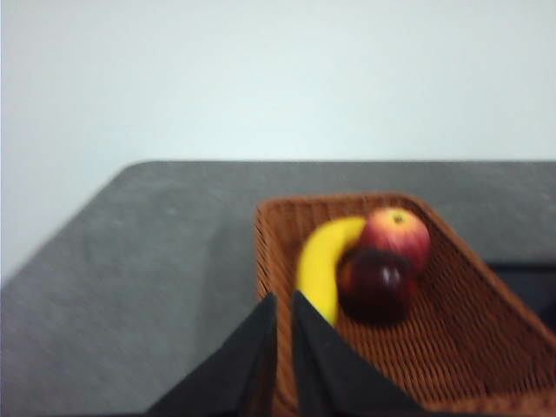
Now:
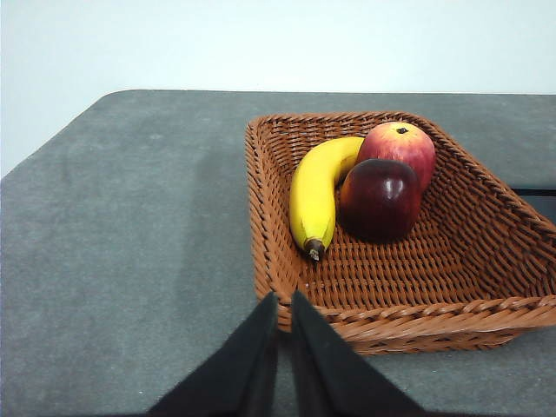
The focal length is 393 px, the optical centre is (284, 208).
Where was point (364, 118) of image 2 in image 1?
[364, 200]
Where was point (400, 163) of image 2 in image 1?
[397, 254]
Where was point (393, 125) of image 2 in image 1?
[390, 212]
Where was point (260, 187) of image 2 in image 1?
[267, 276]
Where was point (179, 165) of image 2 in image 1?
[192, 241]
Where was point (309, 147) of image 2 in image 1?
[314, 227]
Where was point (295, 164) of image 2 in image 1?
[301, 244]
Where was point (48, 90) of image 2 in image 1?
[72, 164]
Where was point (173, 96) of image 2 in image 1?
[187, 168]
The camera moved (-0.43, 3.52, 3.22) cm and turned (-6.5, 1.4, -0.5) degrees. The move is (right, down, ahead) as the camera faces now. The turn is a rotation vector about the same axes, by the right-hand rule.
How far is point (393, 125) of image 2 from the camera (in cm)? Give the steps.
In image 1: (390, 212)
Lens distortion: small
Without the rotation = (390, 212) rotated by (6.5, -1.4, 0.5) degrees = (380, 168)
Disparity in y = 168 - 125 = 43 px
Pixels from centre = 168 - 208 = -40 px
Depth = (focal length × move down - pixels from centre × move ahead) / disparity = (393 × 3.52 - (-40) × 3.22) / 43 = (1383.36 - (-128.8)) / 43 = 1512.16 / 43 = 35.2 cm
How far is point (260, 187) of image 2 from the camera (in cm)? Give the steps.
In image 1: (267, 276)
Lens distortion: small
Without the rotation = (267, 276) rotated by (6.5, -1.4, 0.5) degrees = (257, 231)
Disparity in y = 231 - 187 = 44 px
Pixels from centre = 231 - 208 = 23 px
Depth = (focal length × move down - pixels from centre × move ahead) / disparity = (393 × 3.52 - 23 × 3.22) / 44 = (1383.36 - 74.06) / 44 = 1309.3 / 44 = 29.8 cm
